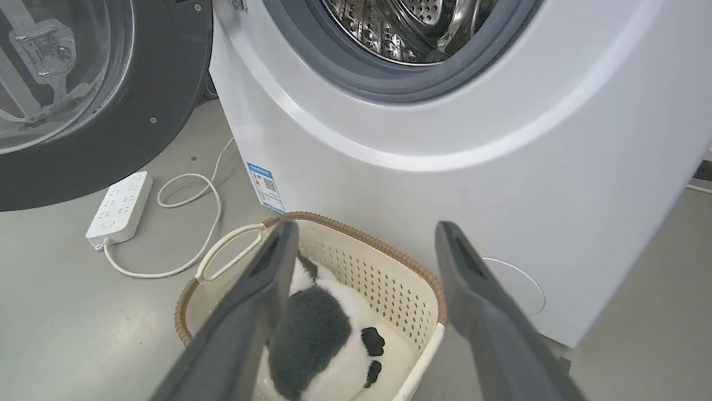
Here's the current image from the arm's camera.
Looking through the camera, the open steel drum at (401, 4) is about 696 mm away.
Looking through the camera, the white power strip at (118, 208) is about 793 mm away.
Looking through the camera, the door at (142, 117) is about 451 mm away.
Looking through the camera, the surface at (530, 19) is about 279 mm away.
